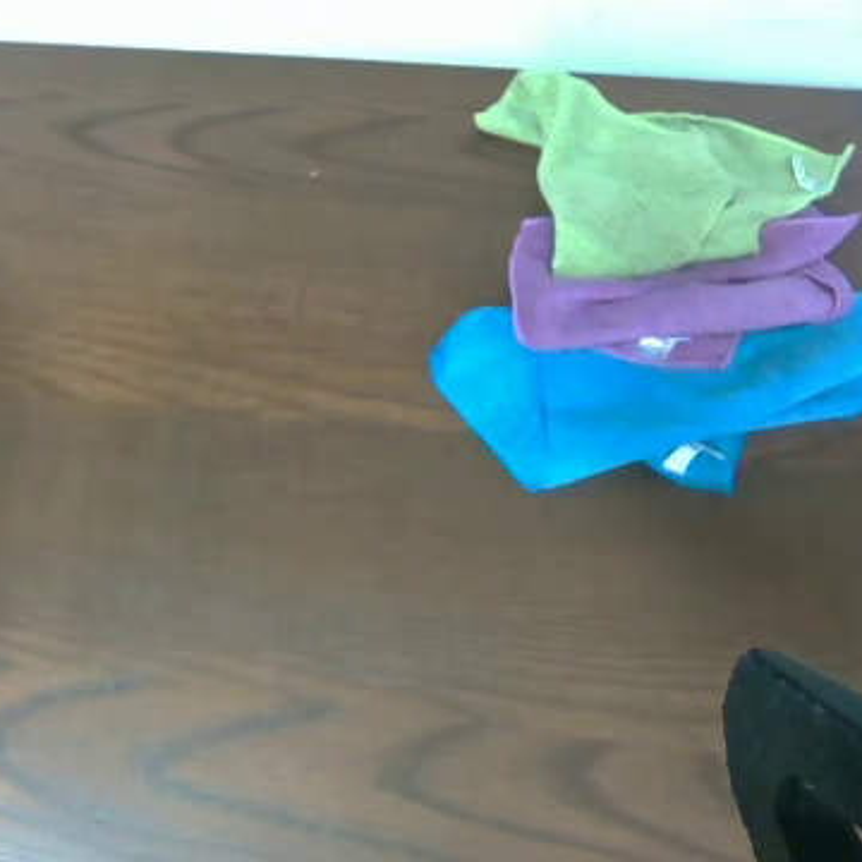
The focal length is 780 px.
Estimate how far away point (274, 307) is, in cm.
56.6
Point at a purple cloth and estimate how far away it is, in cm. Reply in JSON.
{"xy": [666, 319], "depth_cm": 49.0}
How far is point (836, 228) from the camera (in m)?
0.530
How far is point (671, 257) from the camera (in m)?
0.513
